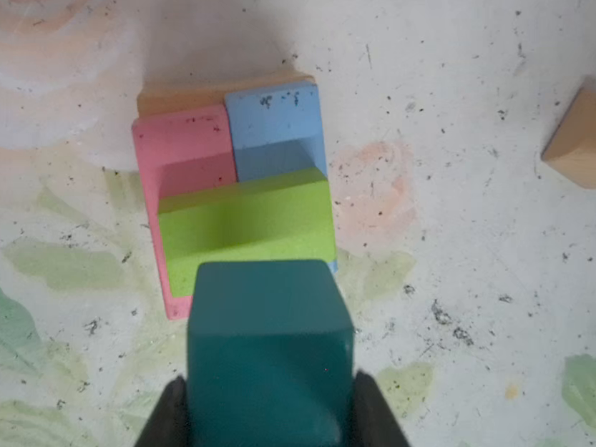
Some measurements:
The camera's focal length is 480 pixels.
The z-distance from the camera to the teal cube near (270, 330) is 8.7 cm.
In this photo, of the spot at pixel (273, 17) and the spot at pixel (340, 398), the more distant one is the spot at pixel (273, 17).
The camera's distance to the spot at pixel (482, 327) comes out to 24.9 cm.
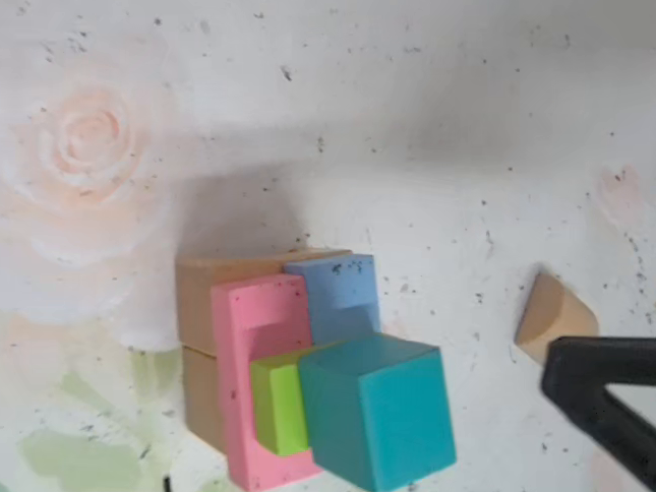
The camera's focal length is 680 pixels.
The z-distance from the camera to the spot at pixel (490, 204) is 34.4 cm.
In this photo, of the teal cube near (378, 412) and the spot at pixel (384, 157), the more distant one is the spot at pixel (384, 157).
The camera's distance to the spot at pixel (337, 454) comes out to 20.3 cm.
